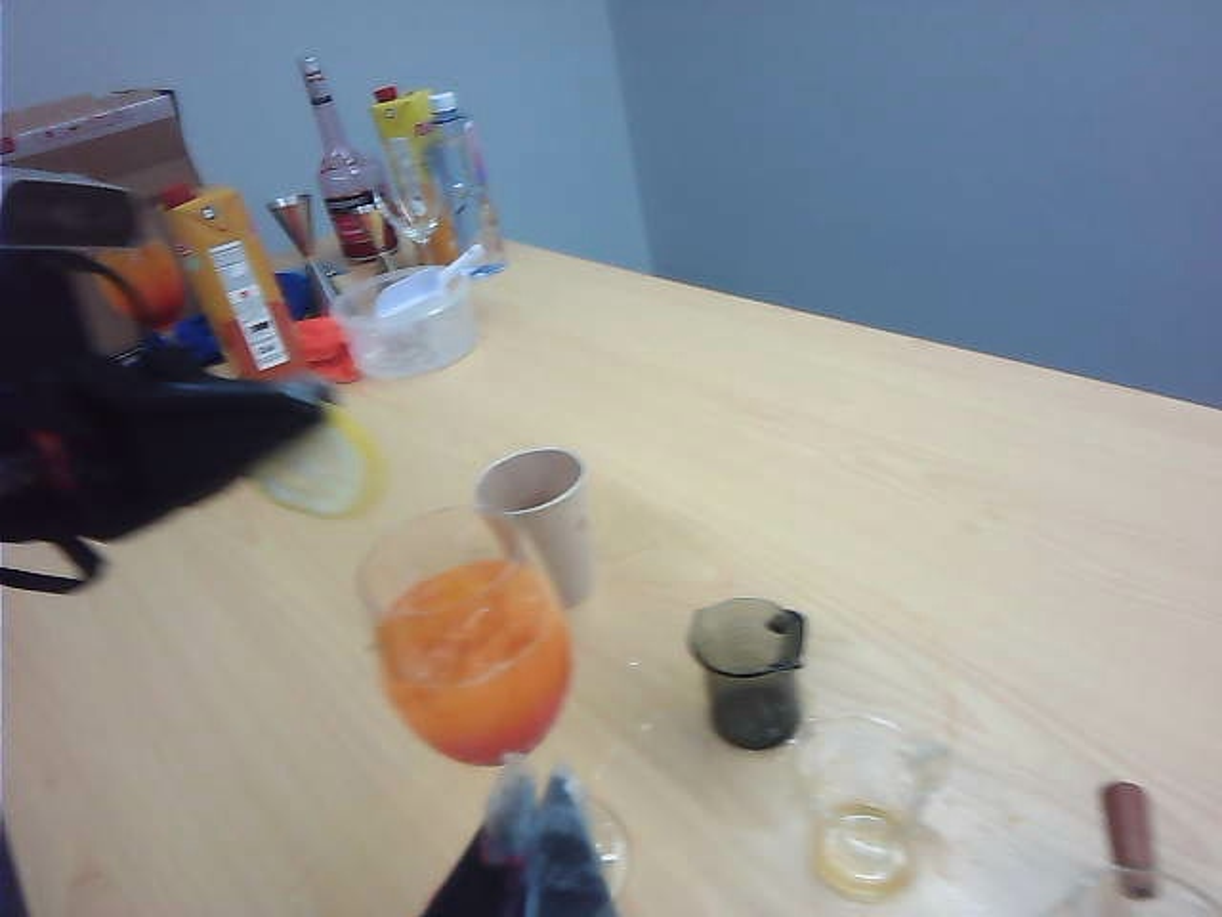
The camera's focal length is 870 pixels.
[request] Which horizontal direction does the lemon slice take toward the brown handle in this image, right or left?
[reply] right
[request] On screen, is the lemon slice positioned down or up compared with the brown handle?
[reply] up
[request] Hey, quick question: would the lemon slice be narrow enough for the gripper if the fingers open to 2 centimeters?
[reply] no
